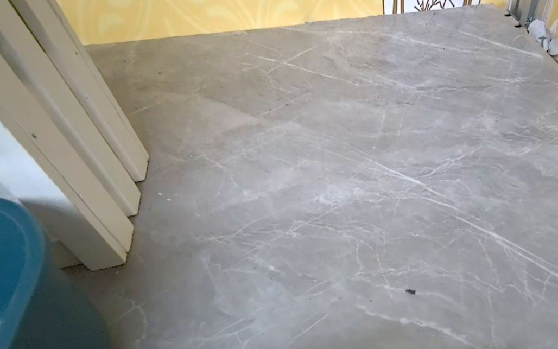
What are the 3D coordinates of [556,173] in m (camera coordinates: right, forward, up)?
(0.184, 0.210, 0.003)

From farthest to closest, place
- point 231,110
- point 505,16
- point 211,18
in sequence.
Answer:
point 211,18
point 505,16
point 231,110

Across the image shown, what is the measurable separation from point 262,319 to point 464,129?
192mm

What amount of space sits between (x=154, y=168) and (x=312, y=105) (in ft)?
0.411

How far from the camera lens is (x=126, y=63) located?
41.6 cm

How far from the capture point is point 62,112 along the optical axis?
218 millimetres

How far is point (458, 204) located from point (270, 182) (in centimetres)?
12.5

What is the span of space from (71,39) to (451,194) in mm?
230

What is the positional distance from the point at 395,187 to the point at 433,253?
5.4cm

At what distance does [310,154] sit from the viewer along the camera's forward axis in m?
0.272

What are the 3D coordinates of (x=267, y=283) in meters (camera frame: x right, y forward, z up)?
(-0.005, 0.202, -0.055)

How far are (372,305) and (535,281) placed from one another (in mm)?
89

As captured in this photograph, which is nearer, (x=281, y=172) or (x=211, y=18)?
(x=281, y=172)

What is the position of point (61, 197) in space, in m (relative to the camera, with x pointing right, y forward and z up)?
(-0.095, 0.204, -0.012)

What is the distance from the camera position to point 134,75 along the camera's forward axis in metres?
0.399

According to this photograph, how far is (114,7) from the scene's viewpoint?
1.564 feet

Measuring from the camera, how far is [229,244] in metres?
0.227

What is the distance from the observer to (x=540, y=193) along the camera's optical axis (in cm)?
20.1

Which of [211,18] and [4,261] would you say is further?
[211,18]

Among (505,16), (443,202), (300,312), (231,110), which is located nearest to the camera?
(300,312)

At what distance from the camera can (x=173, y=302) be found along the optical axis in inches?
8.16

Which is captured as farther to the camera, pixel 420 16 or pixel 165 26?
pixel 165 26

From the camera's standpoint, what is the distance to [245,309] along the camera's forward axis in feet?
0.634
